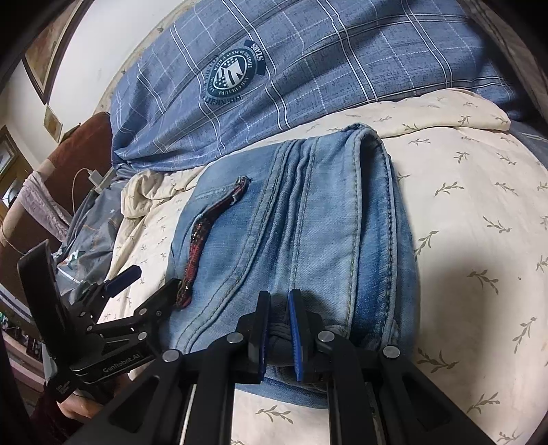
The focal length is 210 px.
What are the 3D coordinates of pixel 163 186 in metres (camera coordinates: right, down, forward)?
(-0.292, -0.140, 0.468)

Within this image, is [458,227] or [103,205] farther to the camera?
[103,205]

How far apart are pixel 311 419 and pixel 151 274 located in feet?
0.931

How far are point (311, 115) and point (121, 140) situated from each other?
1.949ft

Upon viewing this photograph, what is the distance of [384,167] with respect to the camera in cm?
13.7

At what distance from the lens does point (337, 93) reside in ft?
0.883

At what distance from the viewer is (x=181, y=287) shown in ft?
0.492

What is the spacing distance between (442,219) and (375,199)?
5.4cm

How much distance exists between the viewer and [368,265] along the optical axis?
4.38 inches

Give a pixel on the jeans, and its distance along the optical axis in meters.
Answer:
[309, 219], 0.135 meters

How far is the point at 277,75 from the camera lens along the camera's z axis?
0.284 meters

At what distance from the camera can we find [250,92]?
338 millimetres

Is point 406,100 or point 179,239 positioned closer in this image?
point 179,239

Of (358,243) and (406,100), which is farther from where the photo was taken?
(406,100)

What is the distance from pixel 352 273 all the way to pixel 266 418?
0.378 ft

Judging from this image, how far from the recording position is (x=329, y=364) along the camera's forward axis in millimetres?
65

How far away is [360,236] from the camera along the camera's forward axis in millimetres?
120

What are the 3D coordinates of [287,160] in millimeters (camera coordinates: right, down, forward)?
(8, -62, 154)
